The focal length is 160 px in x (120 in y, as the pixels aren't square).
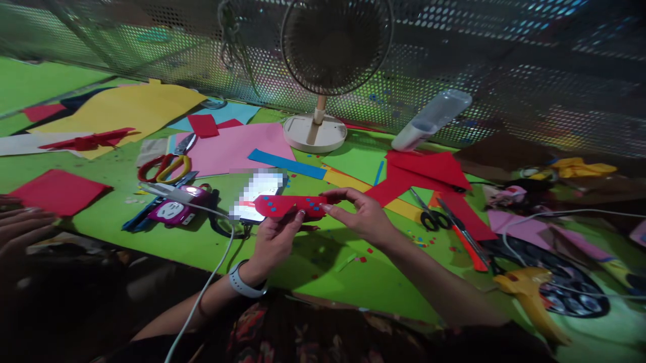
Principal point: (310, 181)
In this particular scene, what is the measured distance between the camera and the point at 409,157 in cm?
46.1

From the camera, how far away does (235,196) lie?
0.361 m

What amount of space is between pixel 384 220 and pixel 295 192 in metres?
0.210

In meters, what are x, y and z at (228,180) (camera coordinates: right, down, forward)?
(-0.194, -0.004, 0.378)

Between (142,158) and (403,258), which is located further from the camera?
(142,158)

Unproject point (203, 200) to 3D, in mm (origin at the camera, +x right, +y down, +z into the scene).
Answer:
(-224, 54, 335)

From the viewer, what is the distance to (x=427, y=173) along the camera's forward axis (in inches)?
16.93

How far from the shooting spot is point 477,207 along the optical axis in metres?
0.404

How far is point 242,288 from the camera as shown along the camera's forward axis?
214 millimetres

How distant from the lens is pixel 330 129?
463mm

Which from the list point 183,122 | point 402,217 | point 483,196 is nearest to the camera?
point 402,217

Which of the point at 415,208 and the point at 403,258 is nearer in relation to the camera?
the point at 403,258

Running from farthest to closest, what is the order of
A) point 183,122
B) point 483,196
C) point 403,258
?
1. point 183,122
2. point 483,196
3. point 403,258

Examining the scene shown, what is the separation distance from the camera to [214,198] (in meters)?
0.349

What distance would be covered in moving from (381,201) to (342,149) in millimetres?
227

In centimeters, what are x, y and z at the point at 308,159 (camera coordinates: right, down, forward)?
(-0.6, -8.1, 43.6)

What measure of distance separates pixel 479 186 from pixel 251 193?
616 millimetres

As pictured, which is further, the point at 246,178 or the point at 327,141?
the point at 327,141

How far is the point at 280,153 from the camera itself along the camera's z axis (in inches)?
17.16

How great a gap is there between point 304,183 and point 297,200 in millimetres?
155

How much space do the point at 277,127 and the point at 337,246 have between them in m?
0.461

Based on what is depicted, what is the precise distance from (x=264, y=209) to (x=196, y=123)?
46.8 centimetres

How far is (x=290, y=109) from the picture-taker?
0.546m
